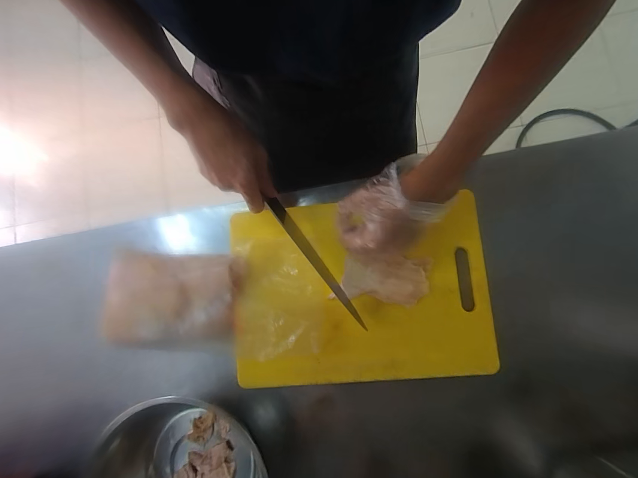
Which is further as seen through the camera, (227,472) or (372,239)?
(227,472)

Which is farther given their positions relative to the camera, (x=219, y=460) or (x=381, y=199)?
(x=219, y=460)

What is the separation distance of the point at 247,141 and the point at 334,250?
18.2cm

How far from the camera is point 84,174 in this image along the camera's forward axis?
4.505ft

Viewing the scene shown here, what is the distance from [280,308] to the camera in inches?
15.90

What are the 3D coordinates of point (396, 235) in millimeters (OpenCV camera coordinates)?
(85, -3, 328)

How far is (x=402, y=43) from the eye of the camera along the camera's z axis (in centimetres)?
33.8

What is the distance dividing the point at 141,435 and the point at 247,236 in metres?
0.31

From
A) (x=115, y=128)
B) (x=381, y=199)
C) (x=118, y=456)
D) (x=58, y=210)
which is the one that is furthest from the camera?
(x=115, y=128)

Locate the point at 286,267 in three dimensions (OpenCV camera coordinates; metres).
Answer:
(-0.046, 0.040, 0.424)

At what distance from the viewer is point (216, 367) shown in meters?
0.44

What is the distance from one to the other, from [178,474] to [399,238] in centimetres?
44.7

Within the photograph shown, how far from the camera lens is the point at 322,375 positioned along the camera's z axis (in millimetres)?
415

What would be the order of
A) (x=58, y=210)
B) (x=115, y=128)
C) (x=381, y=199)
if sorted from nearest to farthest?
(x=381, y=199) < (x=58, y=210) < (x=115, y=128)

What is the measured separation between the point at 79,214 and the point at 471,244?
1.51 meters

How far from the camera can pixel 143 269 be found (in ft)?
1.35

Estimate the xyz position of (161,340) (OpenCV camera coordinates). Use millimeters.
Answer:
(-206, 133, 392)

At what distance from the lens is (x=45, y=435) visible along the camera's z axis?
0.60m

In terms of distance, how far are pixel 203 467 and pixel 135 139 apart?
170.1 centimetres

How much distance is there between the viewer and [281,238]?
430 mm

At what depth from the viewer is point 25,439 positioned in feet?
1.88

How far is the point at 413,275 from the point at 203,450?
38.4 centimetres
